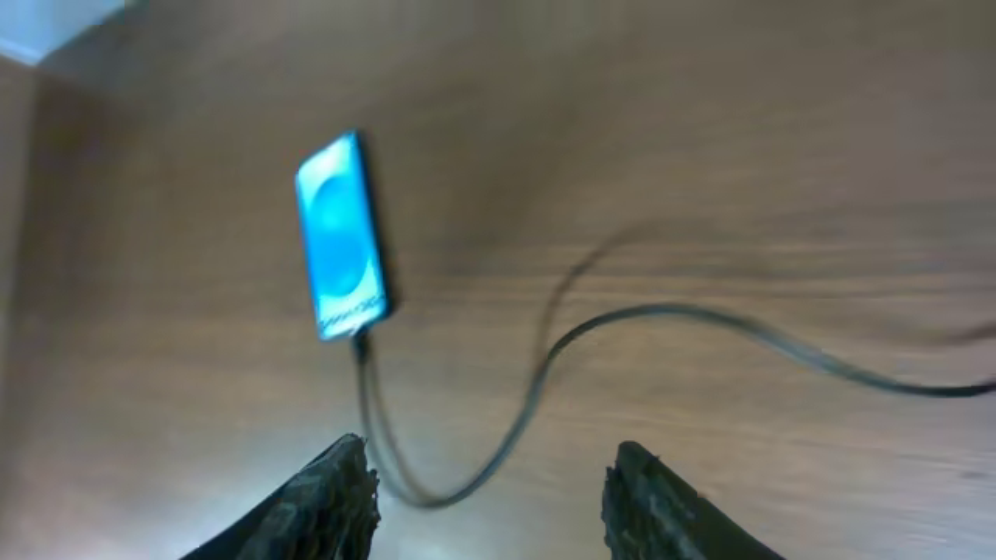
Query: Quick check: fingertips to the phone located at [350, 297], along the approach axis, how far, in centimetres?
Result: 27.8
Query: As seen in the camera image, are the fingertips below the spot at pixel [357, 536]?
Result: no
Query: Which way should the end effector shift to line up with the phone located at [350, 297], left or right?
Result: left
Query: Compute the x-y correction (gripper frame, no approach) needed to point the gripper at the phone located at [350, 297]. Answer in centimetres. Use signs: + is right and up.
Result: [-11.2, -10.5]
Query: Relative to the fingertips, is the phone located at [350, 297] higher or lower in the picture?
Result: higher
